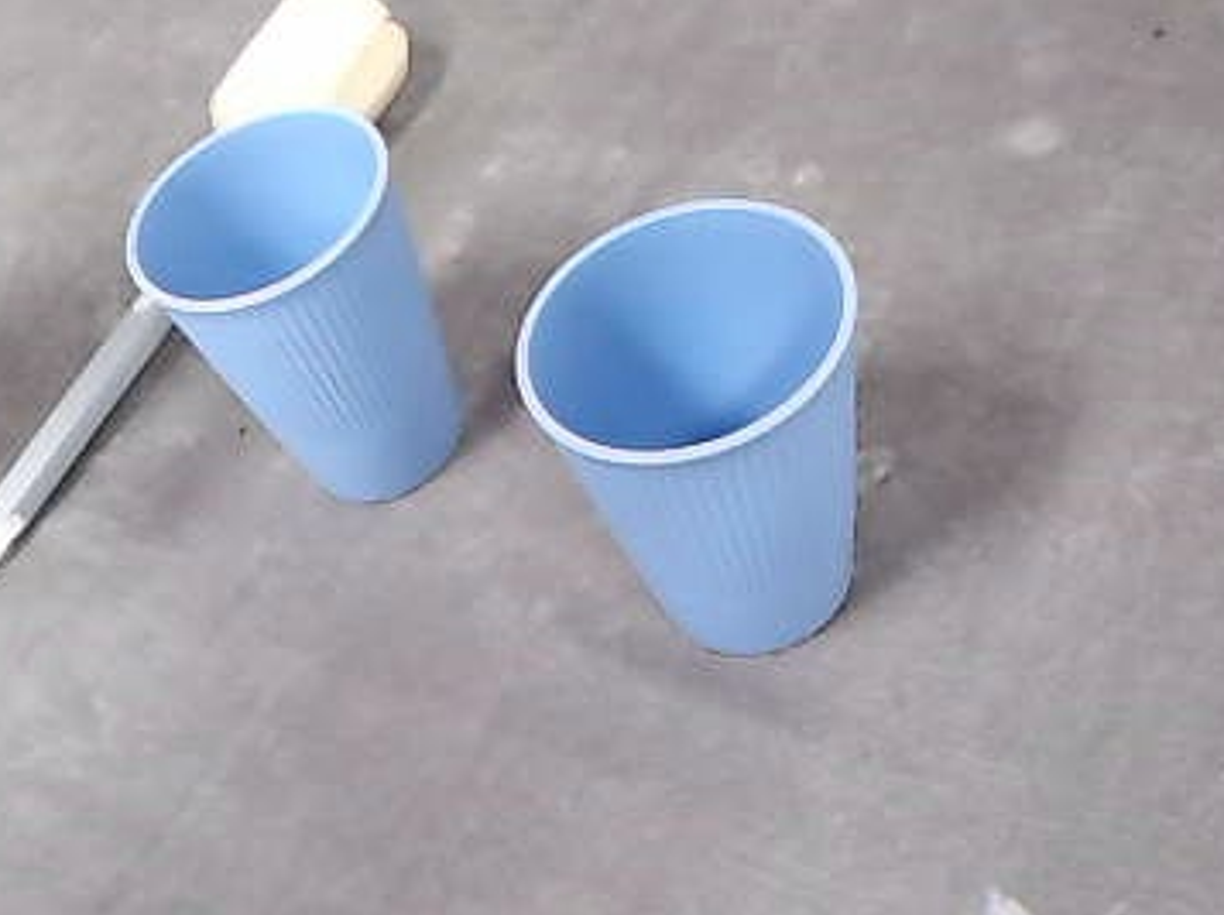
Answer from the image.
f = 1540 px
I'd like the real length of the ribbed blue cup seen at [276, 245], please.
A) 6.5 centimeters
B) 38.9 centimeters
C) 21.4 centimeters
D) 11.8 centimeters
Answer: D) 11.8 centimeters
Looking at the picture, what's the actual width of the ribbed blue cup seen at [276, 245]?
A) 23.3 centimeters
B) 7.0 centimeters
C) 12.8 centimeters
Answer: B) 7.0 centimeters
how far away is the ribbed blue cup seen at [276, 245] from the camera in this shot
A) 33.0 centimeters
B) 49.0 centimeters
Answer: B) 49.0 centimeters
